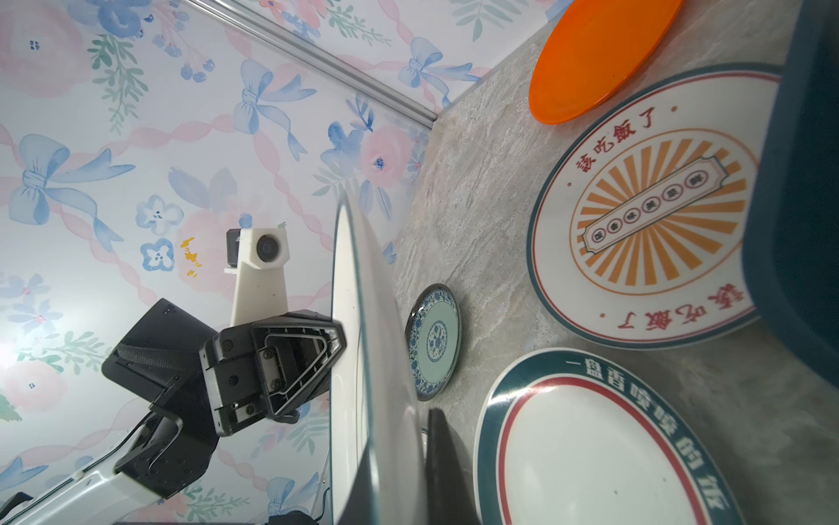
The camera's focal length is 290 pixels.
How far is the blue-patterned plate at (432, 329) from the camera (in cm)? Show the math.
Physical size ≈ 14.4 cm
Opposite edges: (426, 288), (443, 387)
Size in the image = √((443 − 426)² + (387 − 288)²) = 100 px
Depth = focal length × physical size / size in the image = 290 × 14.4 / 100 = 41.8 cm
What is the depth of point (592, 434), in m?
0.209
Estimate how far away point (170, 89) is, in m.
0.571
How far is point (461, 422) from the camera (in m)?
0.337
